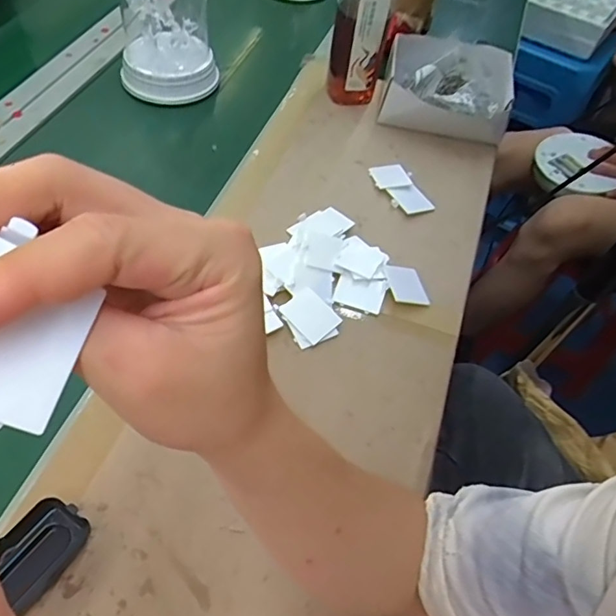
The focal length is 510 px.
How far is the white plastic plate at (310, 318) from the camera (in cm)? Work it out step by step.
Edges: (296, 293), (325, 340)
Physical size ≈ 6.1 cm
Apparent size = √((325 − 296)² + (340 − 293)²) = 55 px
Distance = focal length × physical size / apparent size = 510 × 6.1 / 55 = 56.6 cm
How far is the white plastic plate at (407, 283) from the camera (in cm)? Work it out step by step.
Edges: (385, 266), (429, 305)
Physical size ≈ 6.7 cm
Apparent size = √((429 − 385)² + (305 − 266)²) = 59 px
Distance = focal length × physical size / apparent size = 510 × 6.7 / 59 = 57.9 cm
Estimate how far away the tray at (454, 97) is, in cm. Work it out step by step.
Edges: (386, 76), (513, 100)
Physical size ≈ 19.8 cm
Apparent size = √((513 − 386)² + (100 − 76)²) = 129 px
Distance = focal length × physical size / apparent size = 510 × 19.8 / 129 = 78.3 cm
